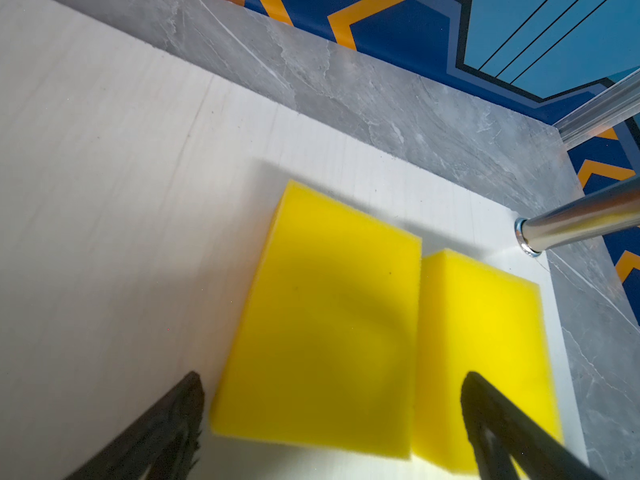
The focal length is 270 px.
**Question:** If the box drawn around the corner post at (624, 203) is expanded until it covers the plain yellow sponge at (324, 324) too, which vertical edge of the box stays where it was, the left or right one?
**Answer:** Right.

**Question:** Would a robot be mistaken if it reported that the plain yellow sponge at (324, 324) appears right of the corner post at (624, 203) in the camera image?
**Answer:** Yes.

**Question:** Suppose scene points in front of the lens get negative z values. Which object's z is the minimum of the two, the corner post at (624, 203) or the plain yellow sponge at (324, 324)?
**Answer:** The corner post.

